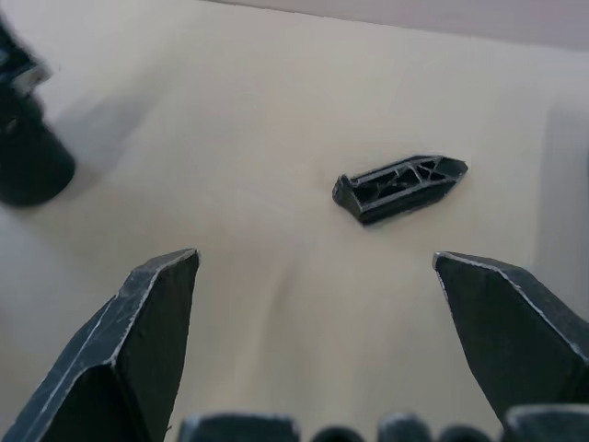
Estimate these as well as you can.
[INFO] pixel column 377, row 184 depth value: 184 mm
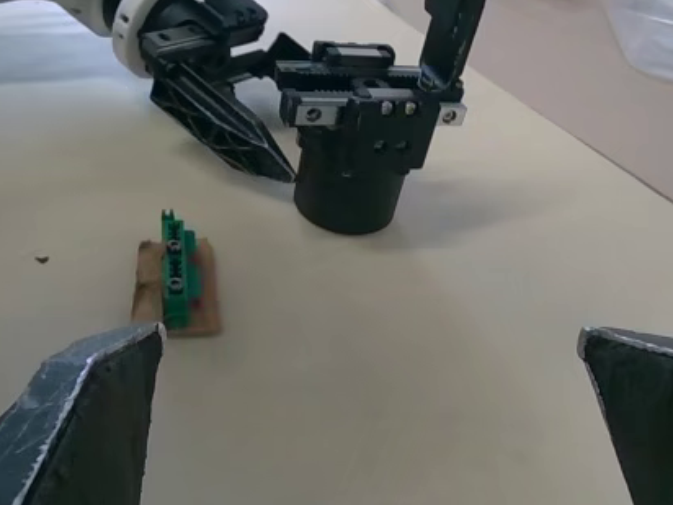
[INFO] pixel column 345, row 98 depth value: 236 mm
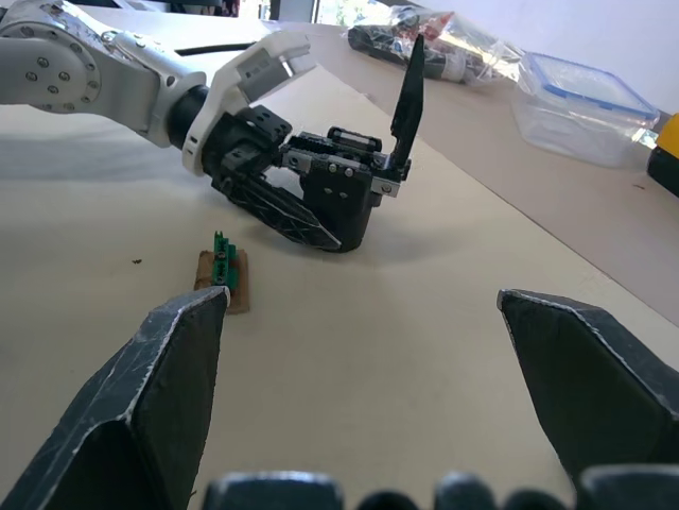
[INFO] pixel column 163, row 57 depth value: 271 mm
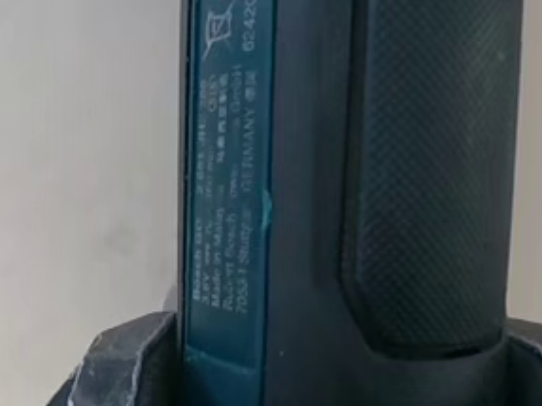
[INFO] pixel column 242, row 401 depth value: 73 mm
